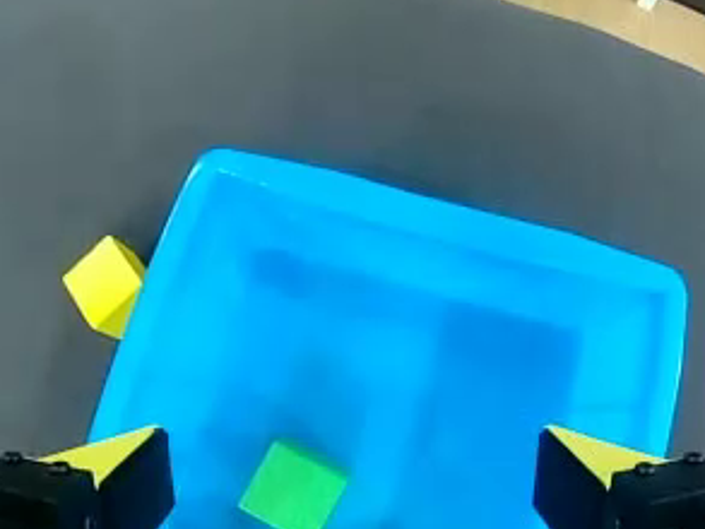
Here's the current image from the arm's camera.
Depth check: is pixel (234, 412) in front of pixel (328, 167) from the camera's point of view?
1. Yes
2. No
1.
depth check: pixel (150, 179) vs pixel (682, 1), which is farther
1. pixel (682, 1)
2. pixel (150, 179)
1.
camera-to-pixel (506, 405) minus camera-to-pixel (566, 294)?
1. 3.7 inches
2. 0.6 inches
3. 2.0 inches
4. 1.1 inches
4.
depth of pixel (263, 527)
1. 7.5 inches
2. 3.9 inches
1.
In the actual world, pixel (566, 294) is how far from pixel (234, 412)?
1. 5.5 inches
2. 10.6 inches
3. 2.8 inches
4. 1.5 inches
1.
